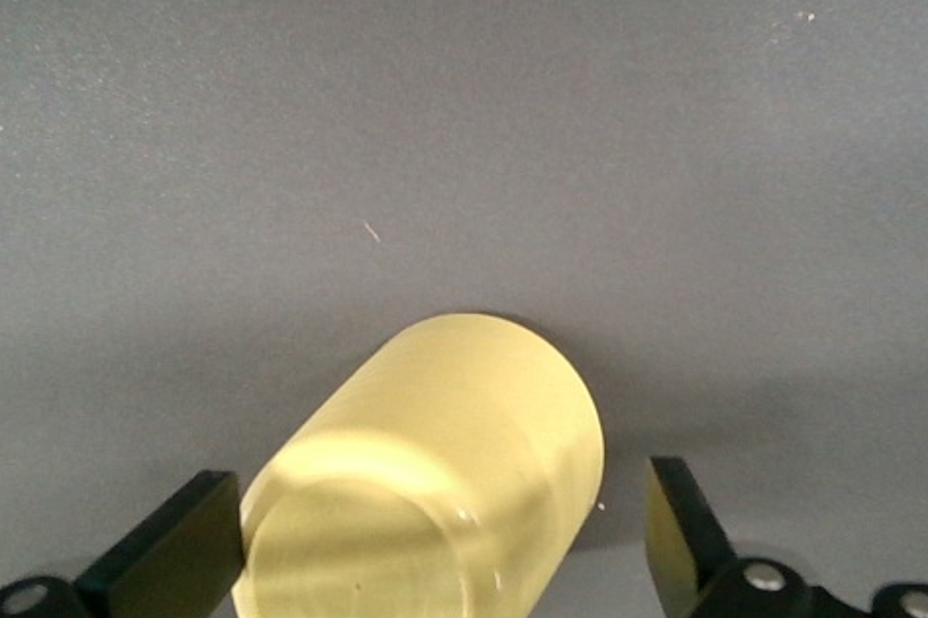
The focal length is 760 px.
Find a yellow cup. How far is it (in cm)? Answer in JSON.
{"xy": [416, 515], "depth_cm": 13.9}
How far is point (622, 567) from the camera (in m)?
0.23
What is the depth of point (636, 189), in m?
0.21
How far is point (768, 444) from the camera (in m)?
0.22
